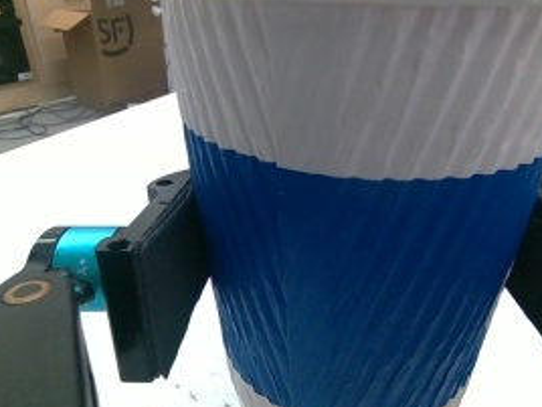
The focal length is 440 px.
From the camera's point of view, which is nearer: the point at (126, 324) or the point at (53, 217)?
point at (126, 324)
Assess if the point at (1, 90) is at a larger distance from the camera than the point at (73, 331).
Yes.
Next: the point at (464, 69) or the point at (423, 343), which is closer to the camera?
point at (464, 69)
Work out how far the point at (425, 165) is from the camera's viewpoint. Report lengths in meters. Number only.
0.055
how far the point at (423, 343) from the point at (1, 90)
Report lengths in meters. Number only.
2.857
